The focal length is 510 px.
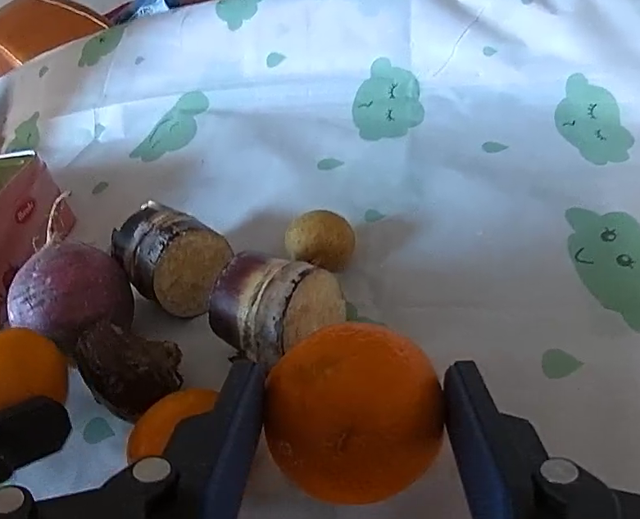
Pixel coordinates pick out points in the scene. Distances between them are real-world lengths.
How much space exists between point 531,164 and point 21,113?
42.1 centimetres

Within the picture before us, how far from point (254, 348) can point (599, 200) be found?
0.161 meters

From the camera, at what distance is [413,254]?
198mm

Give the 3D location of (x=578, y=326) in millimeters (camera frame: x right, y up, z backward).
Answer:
(88, -24, -156)

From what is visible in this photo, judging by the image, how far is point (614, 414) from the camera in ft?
0.425

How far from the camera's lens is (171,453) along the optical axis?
86 mm

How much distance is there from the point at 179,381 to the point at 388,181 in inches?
5.37

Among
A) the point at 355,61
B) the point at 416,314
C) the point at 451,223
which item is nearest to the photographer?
the point at 416,314

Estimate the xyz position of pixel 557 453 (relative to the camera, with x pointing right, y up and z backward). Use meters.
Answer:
(0.068, -0.057, -0.126)

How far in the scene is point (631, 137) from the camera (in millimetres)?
230

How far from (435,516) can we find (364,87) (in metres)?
0.251

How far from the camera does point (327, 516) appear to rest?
0.426 feet

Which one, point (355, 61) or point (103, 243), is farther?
point (355, 61)

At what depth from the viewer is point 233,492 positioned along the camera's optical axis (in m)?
0.086

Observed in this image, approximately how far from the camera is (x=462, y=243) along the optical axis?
197mm

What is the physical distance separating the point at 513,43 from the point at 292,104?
14.3cm

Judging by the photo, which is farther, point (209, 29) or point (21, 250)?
point (209, 29)

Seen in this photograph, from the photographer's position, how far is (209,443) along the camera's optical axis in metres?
0.089

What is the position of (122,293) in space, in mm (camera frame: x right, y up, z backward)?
(-74, -13, -178)

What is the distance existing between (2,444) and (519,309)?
16.9cm

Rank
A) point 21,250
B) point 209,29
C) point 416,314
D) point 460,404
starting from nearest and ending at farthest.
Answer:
point 460,404 → point 416,314 → point 21,250 → point 209,29

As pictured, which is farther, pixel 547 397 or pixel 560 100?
pixel 560 100

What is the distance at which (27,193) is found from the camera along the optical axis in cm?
23.7
